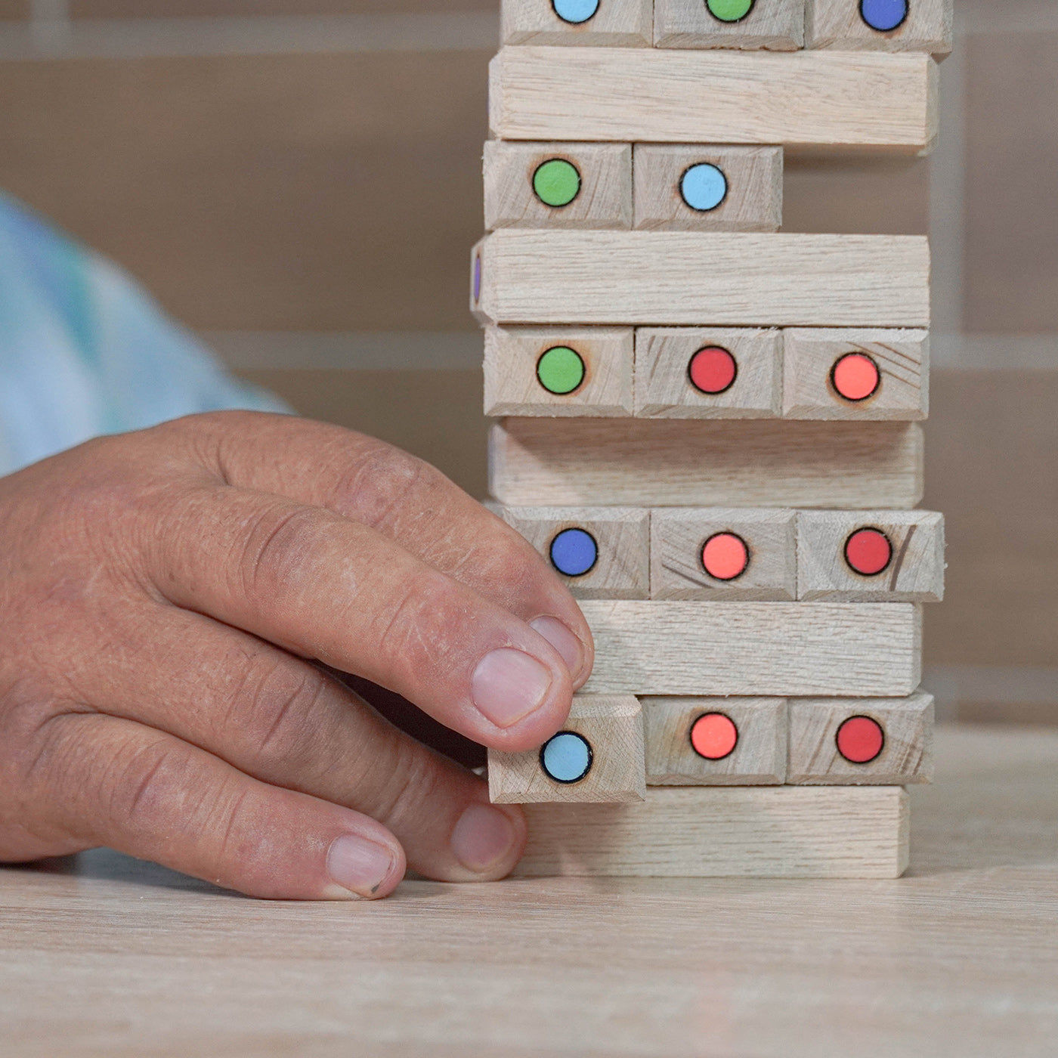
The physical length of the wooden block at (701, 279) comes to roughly three inches.
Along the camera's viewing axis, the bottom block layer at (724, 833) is fourteen inches out.
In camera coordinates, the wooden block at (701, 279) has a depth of fourteen inches.
